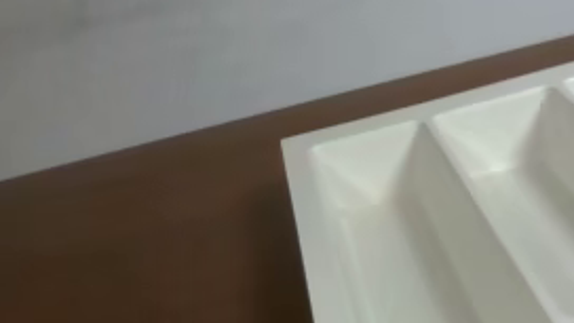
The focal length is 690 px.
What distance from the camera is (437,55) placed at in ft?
1.998

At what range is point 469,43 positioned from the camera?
0.606 meters

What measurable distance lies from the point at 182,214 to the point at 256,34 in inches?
7.04

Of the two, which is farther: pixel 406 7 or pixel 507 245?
pixel 406 7

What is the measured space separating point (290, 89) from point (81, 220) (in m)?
0.212

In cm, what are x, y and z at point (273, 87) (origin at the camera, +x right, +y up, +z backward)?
(-1.2, 6.4, -60.8)

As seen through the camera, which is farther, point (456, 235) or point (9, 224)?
point (9, 224)

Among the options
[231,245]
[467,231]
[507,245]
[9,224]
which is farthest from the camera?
[9,224]

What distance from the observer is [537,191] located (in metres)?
0.423

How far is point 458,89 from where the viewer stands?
57.1 cm

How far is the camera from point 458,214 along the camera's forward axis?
0.371 meters

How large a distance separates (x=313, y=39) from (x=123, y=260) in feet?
0.835

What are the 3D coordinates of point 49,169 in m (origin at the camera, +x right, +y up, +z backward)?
(-0.217, -0.008, -0.621)

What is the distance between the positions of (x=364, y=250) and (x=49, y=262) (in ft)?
0.735

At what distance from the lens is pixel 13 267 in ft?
1.587

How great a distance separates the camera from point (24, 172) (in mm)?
621

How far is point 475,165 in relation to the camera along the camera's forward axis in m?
0.445

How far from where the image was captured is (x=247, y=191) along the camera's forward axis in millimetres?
497

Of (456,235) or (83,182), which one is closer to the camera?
(456,235)

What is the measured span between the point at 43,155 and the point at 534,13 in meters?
0.447

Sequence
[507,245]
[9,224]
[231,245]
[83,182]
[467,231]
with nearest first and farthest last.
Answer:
[507,245] → [467,231] → [231,245] → [9,224] → [83,182]

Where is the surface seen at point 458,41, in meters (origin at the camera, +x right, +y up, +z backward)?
(0.148, 0.103, -0.604)

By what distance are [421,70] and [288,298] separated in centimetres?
30.5
